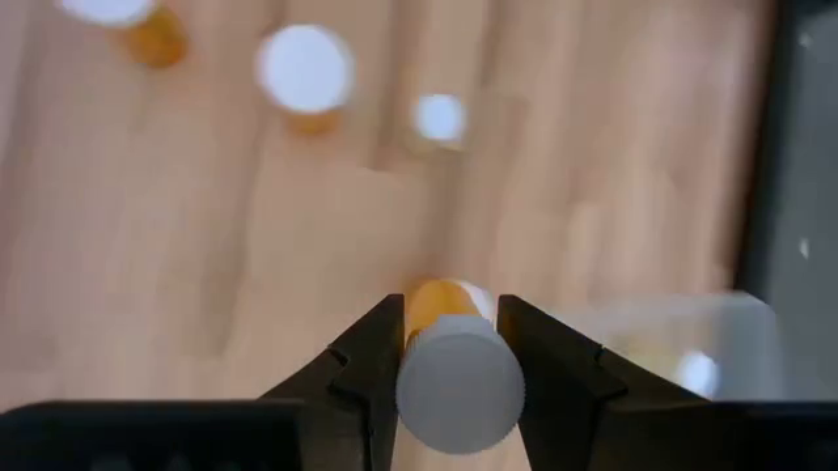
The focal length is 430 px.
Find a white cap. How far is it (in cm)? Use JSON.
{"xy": [461, 374], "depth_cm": 8.6}
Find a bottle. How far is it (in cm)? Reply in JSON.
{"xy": [147, 26], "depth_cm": 21.5}
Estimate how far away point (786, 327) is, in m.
0.373
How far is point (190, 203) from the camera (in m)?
0.269
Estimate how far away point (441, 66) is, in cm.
30.6
